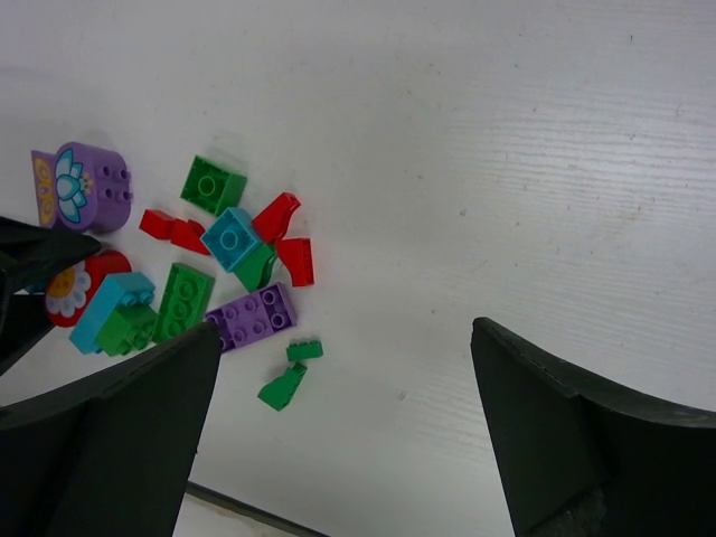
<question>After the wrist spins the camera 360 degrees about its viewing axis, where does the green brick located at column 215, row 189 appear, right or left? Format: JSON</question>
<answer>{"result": "left"}</answer>
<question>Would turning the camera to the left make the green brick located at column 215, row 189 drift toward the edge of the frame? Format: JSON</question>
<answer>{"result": "no"}</answer>
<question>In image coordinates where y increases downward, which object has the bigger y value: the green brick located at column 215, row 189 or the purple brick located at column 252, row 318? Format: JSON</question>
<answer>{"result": "the purple brick"}</answer>
